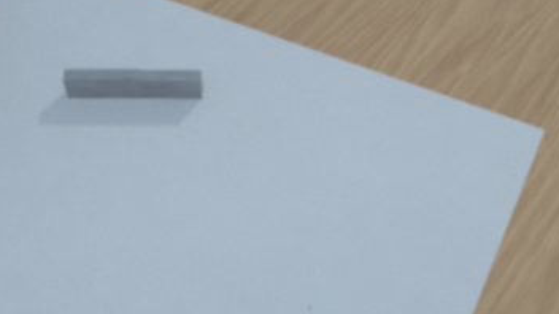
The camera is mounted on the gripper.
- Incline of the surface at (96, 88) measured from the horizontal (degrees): 88 deg
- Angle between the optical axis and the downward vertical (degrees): 42 deg
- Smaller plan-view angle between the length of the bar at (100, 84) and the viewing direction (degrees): 89 deg
